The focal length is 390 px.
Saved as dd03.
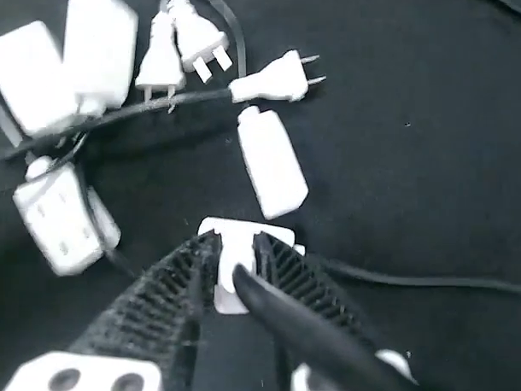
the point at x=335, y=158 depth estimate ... 22.0 cm
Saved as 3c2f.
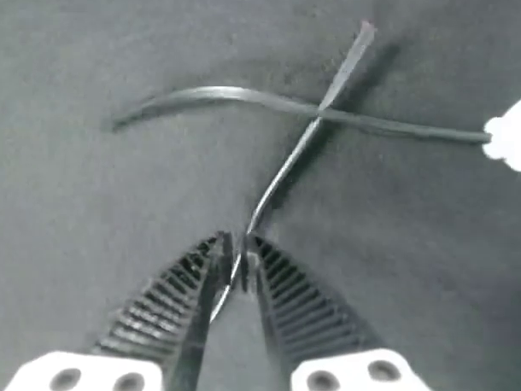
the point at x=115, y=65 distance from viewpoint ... 13.9 cm
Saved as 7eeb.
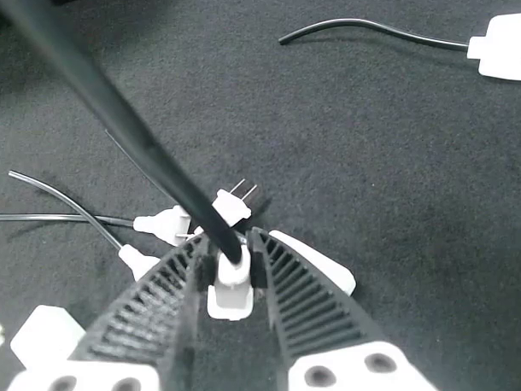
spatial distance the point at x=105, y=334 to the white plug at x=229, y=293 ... 4.5 cm
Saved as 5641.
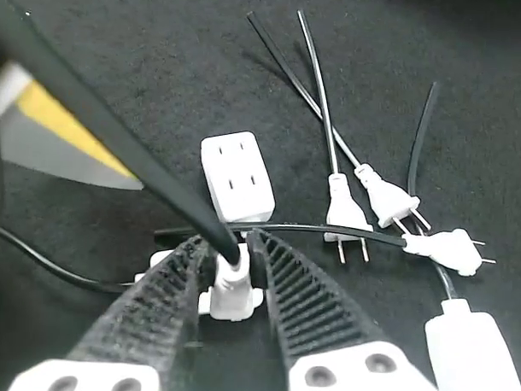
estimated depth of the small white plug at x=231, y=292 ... 12.5 cm
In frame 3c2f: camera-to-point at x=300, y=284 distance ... 10.4 cm
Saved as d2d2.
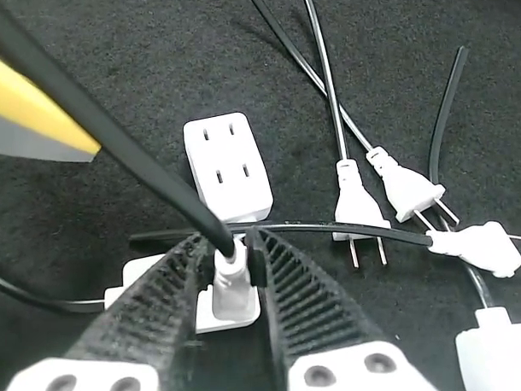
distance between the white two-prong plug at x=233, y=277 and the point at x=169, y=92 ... 12.2 cm
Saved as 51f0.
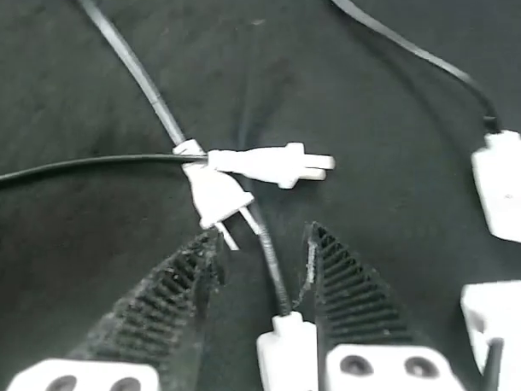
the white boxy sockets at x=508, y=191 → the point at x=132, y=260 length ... 17.7 cm
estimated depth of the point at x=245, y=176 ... 17.9 cm
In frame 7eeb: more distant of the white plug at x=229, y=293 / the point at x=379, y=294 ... the point at x=379, y=294
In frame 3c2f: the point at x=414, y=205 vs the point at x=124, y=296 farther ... the point at x=124, y=296
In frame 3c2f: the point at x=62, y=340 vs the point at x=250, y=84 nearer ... the point at x=250, y=84
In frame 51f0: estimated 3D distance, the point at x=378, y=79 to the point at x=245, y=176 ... 8.8 cm
